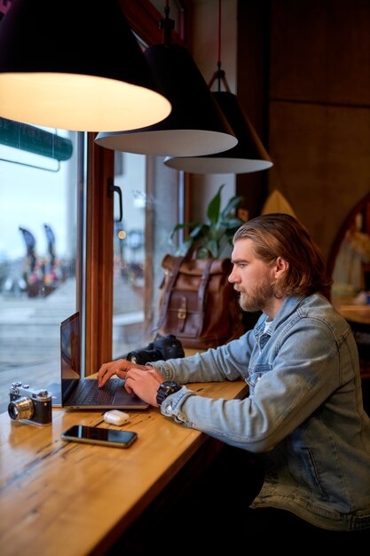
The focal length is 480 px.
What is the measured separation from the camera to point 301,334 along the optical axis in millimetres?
1342

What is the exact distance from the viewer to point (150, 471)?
1.06m

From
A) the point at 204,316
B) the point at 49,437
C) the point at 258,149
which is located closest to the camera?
the point at 49,437

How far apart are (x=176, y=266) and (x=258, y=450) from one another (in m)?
1.48

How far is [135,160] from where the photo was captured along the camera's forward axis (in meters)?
2.72

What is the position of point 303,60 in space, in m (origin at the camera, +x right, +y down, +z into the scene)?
(0.94, -1.72, 3.80)

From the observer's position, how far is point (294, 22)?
12.4 ft

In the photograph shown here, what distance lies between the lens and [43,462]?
3.62 ft

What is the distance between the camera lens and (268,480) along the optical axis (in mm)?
1450

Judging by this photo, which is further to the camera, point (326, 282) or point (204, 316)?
point (204, 316)

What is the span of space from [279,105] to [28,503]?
3513 millimetres

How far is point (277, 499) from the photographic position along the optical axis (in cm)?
138

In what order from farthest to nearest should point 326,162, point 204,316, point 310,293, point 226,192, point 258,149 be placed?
point 326,162, point 226,192, point 204,316, point 258,149, point 310,293

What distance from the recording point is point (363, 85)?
3969 mm

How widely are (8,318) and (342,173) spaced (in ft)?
9.66

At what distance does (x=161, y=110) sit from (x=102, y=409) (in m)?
0.89

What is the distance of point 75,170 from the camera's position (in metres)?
2.11

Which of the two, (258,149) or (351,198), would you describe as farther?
(351,198)

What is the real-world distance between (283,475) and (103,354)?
108 cm

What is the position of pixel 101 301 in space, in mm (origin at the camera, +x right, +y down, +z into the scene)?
(-385, 109, 2213)

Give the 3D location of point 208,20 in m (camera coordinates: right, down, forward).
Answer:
(0.16, -1.74, 3.25)

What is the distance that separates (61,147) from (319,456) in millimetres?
1530

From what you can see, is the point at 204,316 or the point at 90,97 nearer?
the point at 90,97
